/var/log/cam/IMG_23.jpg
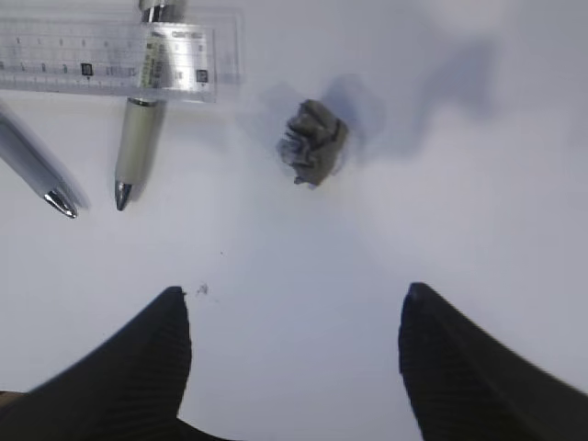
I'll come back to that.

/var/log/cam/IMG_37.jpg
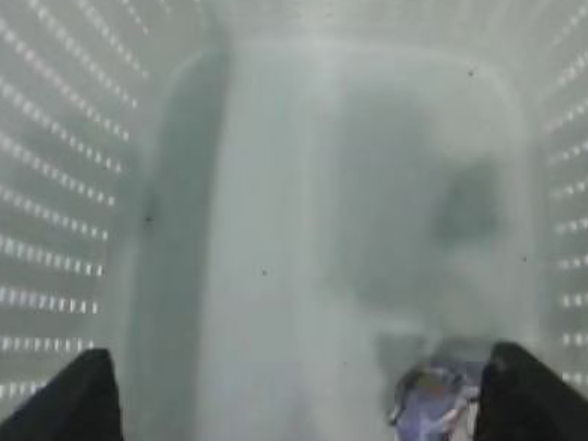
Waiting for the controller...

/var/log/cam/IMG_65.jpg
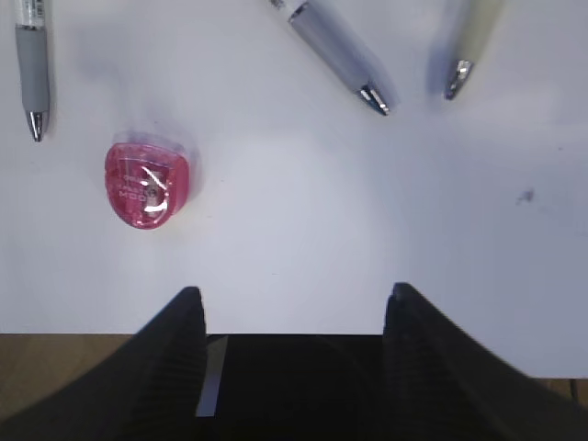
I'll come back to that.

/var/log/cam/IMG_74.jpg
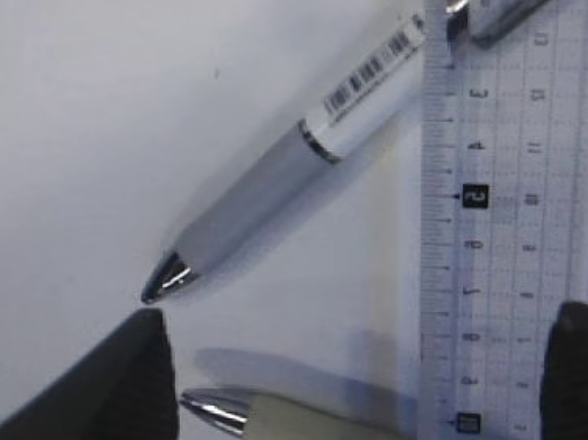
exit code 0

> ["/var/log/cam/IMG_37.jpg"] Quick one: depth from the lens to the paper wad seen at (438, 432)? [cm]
20
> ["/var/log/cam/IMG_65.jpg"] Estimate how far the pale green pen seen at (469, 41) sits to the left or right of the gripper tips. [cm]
right 7
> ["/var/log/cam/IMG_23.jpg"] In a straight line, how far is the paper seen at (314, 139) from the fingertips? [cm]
7
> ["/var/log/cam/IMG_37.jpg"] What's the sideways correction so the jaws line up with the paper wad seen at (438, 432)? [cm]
right 4
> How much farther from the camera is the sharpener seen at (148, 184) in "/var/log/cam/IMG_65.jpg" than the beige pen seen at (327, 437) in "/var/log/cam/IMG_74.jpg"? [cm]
4
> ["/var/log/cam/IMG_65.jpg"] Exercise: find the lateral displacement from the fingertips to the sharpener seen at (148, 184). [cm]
left 7
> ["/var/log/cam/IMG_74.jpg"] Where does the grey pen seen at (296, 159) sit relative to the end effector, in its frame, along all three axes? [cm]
left 1 / up 1 / forward 4
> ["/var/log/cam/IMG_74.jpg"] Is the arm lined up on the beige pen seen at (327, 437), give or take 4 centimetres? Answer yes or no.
No.
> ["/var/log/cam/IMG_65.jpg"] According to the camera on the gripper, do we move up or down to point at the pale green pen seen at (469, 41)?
up
